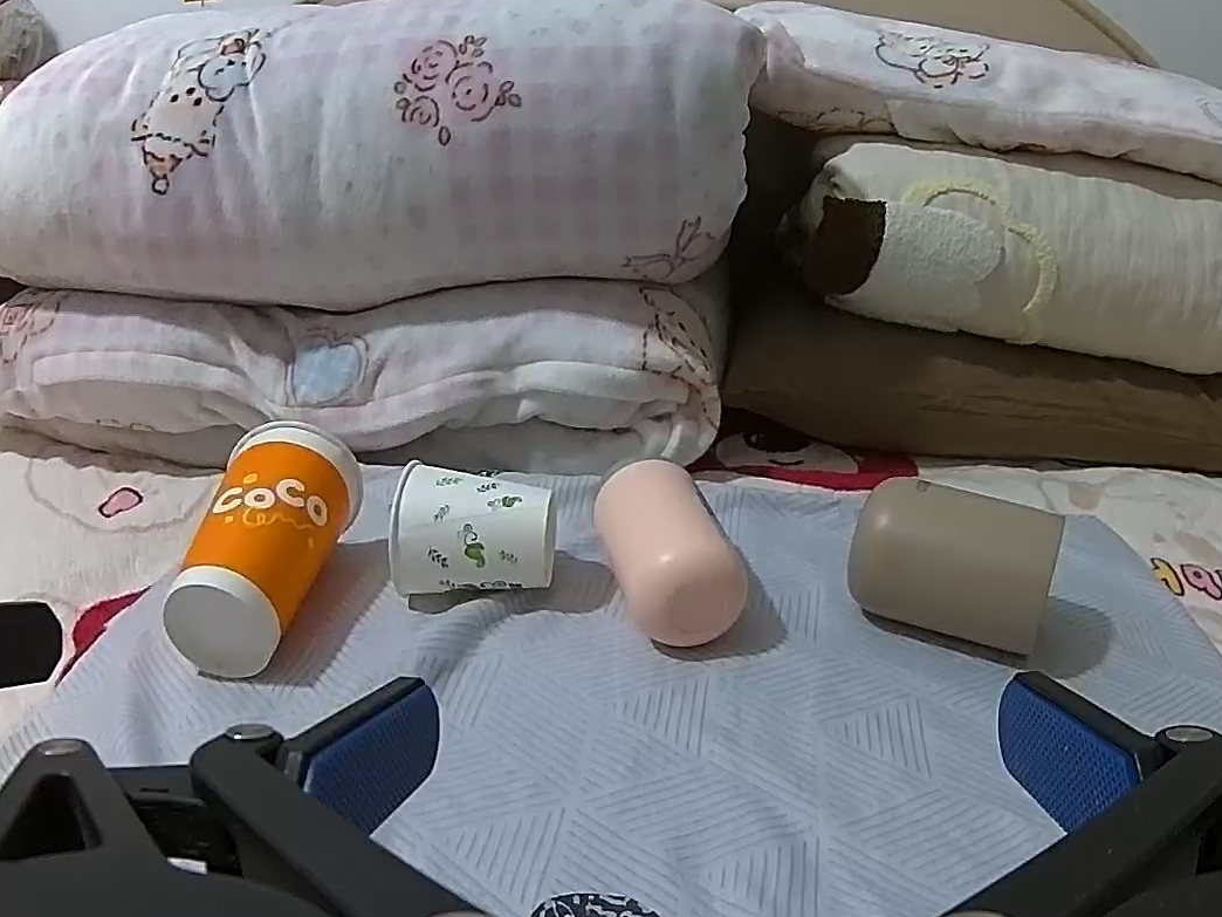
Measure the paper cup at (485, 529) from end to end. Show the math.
True size ≈ 8.6 cm
Edges: (390, 529), (554, 529)
Size in the image = 554 − 390 = 164 px
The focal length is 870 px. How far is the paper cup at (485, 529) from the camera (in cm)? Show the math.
Distance = focal length × true size ÷ size in the image = 870 × 8.6 ÷ 164 = 45.6 cm
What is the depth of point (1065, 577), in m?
0.513
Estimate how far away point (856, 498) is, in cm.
59.0
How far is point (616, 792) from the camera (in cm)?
34.4
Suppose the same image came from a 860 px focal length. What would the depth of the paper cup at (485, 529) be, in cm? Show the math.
Distance = focal length × true size ÷ size in the image = 860 × 8.6 ÷ 164 = 45.1 cm
